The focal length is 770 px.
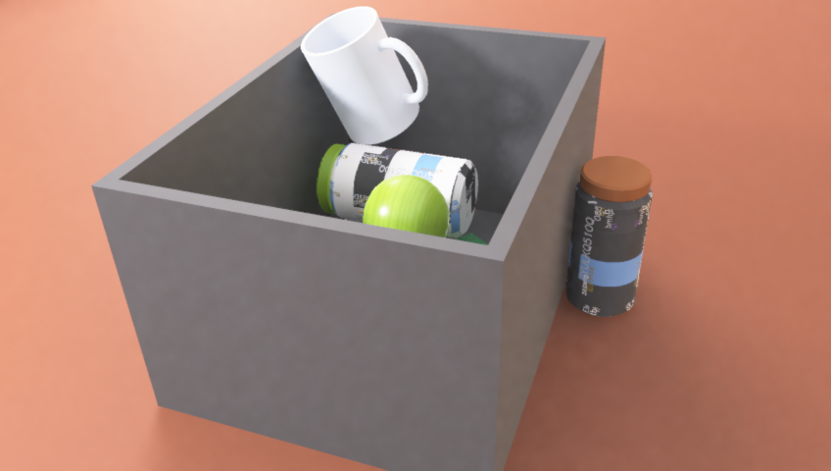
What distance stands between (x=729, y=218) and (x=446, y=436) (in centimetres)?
50.2

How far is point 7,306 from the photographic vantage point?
2.581 feet

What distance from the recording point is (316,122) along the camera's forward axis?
830 mm

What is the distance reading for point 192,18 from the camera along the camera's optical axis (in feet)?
5.113

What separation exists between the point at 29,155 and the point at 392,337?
78.0 centimetres

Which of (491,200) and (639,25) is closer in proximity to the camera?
(491,200)

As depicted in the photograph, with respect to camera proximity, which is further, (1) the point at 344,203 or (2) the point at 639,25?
(2) the point at 639,25

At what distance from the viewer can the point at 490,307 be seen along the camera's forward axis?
0.475 m

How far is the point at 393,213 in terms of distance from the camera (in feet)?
2.139

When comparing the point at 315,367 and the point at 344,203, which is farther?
the point at 344,203

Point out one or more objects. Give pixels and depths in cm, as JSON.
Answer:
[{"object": "mug", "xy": [365, 75], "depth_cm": 74.1}]

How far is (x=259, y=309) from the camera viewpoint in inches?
21.70

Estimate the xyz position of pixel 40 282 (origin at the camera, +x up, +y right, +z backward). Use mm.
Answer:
(-50, -401, -820)

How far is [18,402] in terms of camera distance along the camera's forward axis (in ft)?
2.207

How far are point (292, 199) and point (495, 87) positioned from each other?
246mm

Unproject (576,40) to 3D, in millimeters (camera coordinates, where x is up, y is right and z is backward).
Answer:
(193, 160, -761)

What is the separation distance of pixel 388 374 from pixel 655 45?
1.022m

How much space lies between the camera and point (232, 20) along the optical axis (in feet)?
5.054
